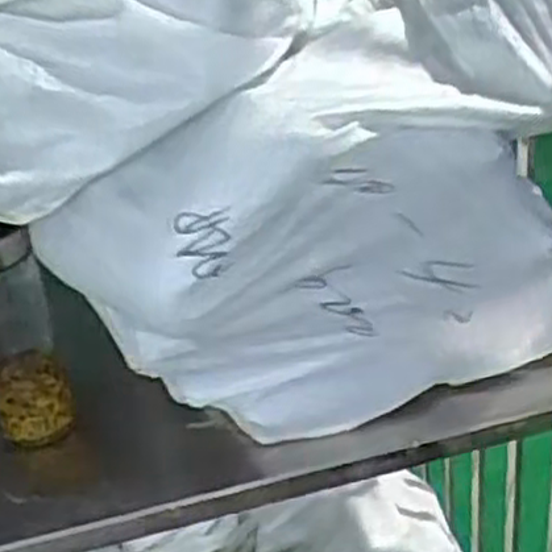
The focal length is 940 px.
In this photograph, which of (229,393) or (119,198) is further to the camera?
(229,393)

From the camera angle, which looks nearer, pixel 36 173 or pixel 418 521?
pixel 36 173

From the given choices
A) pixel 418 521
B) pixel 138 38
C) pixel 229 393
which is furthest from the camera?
pixel 418 521

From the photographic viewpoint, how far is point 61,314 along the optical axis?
77.0cm

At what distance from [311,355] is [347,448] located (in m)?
0.104

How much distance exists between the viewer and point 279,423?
74.6 centimetres

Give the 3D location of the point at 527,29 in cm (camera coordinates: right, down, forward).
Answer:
(17.7, -17.2, 67.1)

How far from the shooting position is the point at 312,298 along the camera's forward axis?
656 millimetres

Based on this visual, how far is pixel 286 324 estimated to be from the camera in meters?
0.667

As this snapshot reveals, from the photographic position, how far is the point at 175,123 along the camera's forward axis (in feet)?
1.967

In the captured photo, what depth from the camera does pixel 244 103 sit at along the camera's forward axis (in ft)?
2.000

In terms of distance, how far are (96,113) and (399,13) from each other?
248 millimetres

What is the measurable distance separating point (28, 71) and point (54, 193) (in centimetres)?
8.0

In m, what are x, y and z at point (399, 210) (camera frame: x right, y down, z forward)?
(0.086, -0.045, 0.657)

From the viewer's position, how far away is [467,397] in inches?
30.93

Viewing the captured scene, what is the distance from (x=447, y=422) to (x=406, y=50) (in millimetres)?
292

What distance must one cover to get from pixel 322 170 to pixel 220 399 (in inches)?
8.25

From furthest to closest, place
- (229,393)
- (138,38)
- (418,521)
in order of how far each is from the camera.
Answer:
1. (418,521)
2. (229,393)
3. (138,38)

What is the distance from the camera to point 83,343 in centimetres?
79.0

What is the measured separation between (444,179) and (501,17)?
118mm

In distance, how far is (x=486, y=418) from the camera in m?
0.752

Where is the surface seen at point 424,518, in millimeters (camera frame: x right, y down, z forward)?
(201, 328, 1241)
